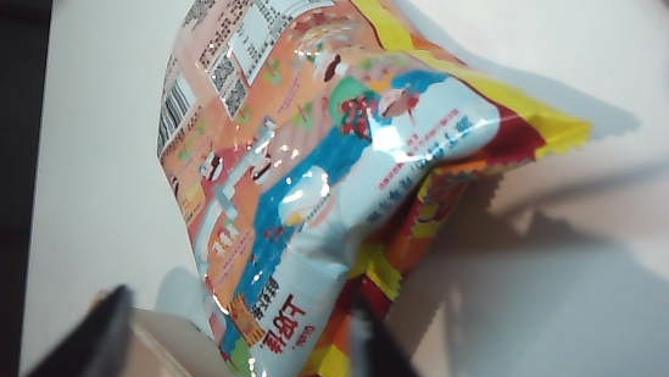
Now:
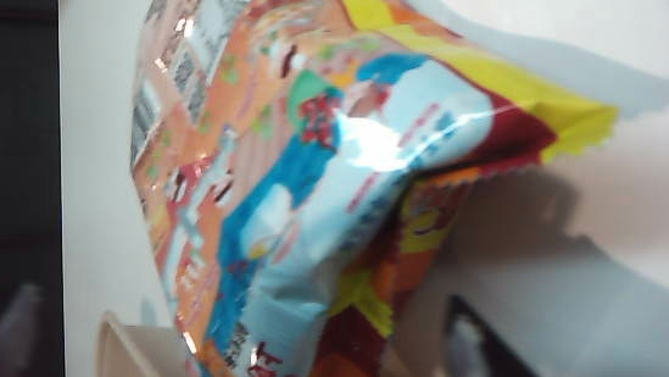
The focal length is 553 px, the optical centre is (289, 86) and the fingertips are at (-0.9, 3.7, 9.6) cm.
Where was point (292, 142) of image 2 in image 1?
[332, 132]
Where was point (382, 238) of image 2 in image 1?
[399, 215]
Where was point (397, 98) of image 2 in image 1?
[425, 103]
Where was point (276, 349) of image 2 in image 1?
[302, 301]
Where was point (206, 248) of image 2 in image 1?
[241, 218]
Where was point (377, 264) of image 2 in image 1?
[391, 237]
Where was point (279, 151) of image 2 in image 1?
[319, 140]
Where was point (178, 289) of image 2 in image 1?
[210, 253]
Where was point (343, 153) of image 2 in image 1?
[377, 142]
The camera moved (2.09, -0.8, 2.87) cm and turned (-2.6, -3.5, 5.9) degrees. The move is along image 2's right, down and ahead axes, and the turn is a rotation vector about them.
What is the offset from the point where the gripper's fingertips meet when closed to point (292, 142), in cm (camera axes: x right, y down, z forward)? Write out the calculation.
Match in image 1: (332, 132)
Lens distortion: small
With the camera's turn undone = (332, 132) rotated by (2.6, 3.5, -5.9) degrees = (369, 101)
Disparity in x = 369 - 292 = 77 px
Pixels from centre = 369 - 289 = 80 px
Depth = (focal length * move right - pixels from centre * move ahead) / disparity = (553 * 2.09 - 80 * 2.87) / 77 = (1155.77 - 229.6) / 77 = 926.17 / 77 = 12.0 cm
Right of the camera = (x - centre x) * depth / focal length = (292 - 289) * 12.0 / 553 = 0.1 cm
Down from the camera = (y - centre y) * depth / focal length = (142 - 86) * 12.0 / 553 = 1.2 cm
Offset = (right, down, depth) - fingertips = (0.1, 1.2, 12.0) - (-0.9, 3.7, 9.6) = (1.0, -2.5, 2.4) cm
Between the fingers? no
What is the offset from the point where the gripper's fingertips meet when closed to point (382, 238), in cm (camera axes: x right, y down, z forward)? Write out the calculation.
Match in image 1: (399, 215)
Lens distortion: small
With the camera's turn undone = (399, 215) rotated by (2.6, 3.5, -5.9) degrees = (445, 177)
Disparity in x = 445 - 382 = 63 px
Pixels from centre = 445 - 289 = 156 px
Depth = (focal length * move right - pixels from centre * move ahead) / disparity = (553 * 2.09 - 156 * 2.87) / 63 = (1155.77 - 447.72) / 63 = 708.05 / 63 = 11.2 cm
Right of the camera = (x - centre x) * depth / focal length = (382 - 289) * 11.2 / 553 = 1.9 cm
Down from the camera = (y - centre y) * depth / focal length = (238 - 86) * 11.2 / 553 = 3.1 cm
Offset = (right, down, depth) - fingertips = (1.9, 3.1, 11.2) - (-0.9, 3.7, 9.6) = (2.8, -0.6, 1.6) cm
Between the fingers? no
